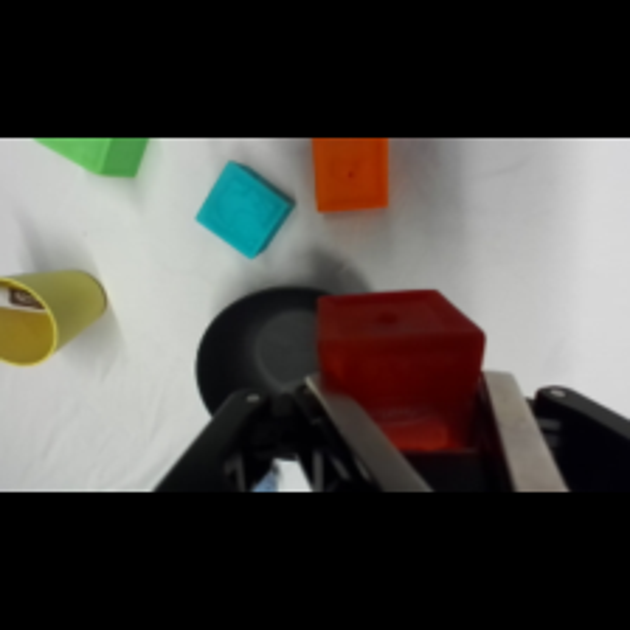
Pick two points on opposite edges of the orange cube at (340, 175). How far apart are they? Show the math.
True span ~ 5.2 cm
Opposite edges: (316, 175), (386, 175)
Apparent span = 386 - 316 = 70 px
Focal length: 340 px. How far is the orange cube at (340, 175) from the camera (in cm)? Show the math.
Depth = focal length * true span / apparent span = 340 * 5.2 / 70 = 25.3 cm
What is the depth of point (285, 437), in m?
0.110
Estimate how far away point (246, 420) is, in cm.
9.8
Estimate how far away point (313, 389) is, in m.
0.109
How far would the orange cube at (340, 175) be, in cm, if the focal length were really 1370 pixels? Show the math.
Depth = focal length * true span / apparent span = 1370 * 5.2 / 70 = 101.8 cm
